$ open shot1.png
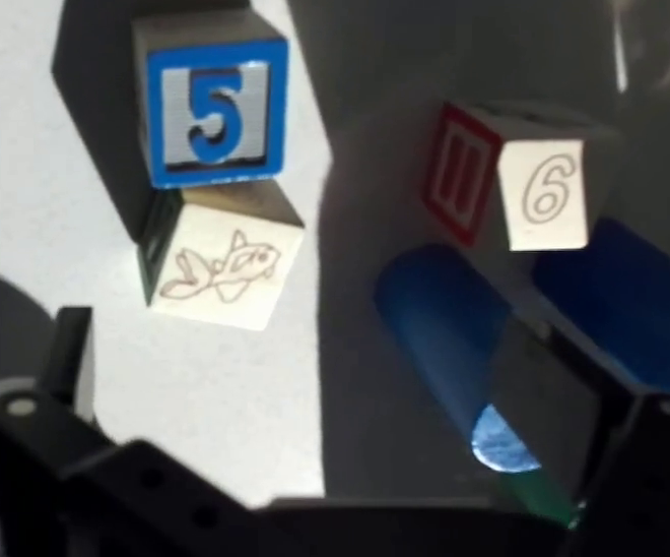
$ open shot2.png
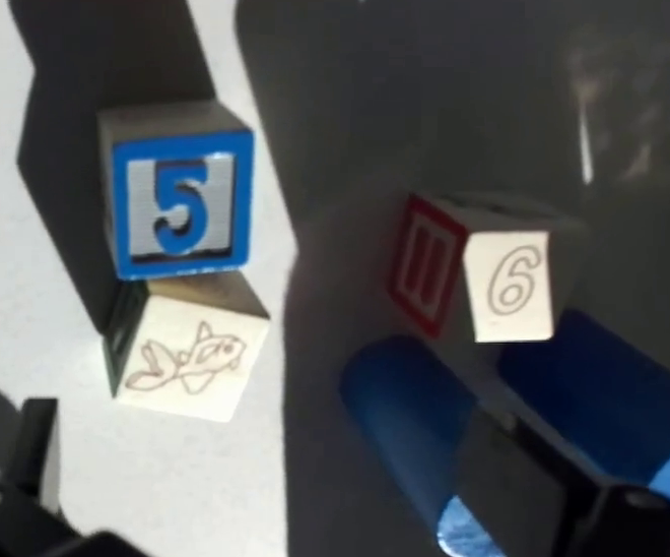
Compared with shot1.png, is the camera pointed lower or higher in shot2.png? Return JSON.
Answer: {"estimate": "higher"}
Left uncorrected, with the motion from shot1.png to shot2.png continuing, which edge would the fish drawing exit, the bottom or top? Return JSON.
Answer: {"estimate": "bottom"}
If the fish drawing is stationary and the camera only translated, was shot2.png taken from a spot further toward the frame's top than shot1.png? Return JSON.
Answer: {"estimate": "yes"}
